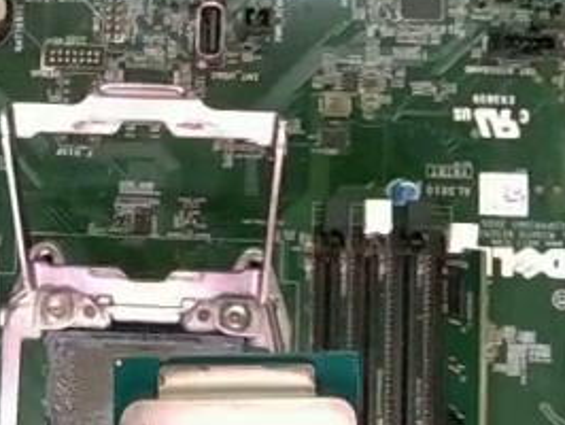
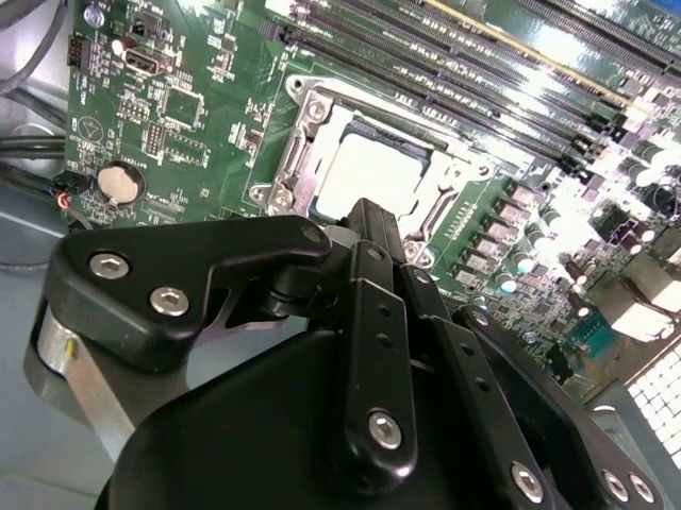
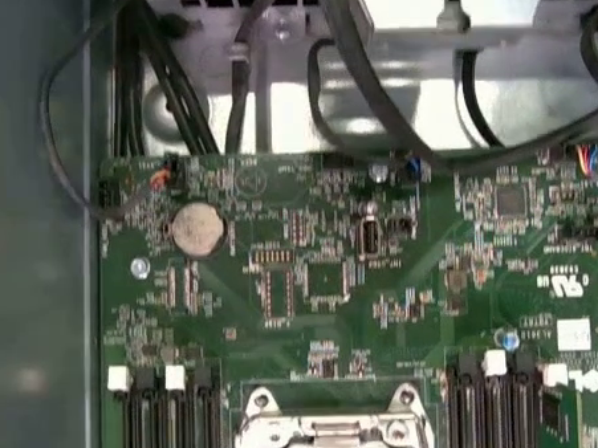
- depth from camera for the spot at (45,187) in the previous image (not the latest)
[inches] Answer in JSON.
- {"result_in": 9.2}
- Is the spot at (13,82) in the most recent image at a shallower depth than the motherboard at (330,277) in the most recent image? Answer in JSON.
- {"result": true}
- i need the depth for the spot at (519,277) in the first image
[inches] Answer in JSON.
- {"result_in": 9.3}
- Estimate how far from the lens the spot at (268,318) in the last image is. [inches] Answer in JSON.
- {"result_in": 8.1}
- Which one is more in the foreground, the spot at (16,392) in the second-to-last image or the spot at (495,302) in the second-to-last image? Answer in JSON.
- {"result": "spot at (16,392) in the second-to-last image"}
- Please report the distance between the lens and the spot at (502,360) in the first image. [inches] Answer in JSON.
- {"result_in": 9.3}
